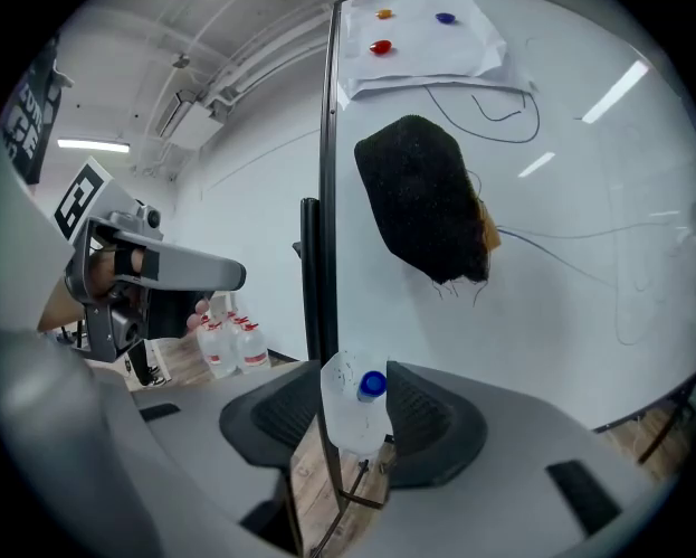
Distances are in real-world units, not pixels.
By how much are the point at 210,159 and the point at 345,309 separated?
10.416 feet

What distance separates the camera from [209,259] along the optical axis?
0.346 feet

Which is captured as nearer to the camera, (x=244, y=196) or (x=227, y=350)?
(x=227, y=350)

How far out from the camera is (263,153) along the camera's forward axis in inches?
54.03

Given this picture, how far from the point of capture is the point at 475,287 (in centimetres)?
12.6

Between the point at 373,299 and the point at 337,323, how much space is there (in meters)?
0.054

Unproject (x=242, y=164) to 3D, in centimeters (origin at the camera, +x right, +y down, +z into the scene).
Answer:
(-117.9, -127.8, 150.5)

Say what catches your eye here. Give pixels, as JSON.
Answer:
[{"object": "marker", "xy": [373, 385]}, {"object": "small holder", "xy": [339, 426]}]

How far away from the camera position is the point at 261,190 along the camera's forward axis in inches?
55.79

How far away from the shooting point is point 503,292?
0.116 m

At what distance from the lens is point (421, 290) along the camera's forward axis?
0.146 metres

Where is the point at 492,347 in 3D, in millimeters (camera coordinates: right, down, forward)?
(135, 64, 123)

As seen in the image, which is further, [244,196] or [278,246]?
[244,196]

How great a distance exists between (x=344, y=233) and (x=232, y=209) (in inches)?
82.58

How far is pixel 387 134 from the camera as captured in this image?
101mm

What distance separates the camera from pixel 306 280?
0.612ft

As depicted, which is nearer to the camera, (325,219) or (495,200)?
(495,200)

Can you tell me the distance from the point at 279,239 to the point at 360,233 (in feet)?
4.571
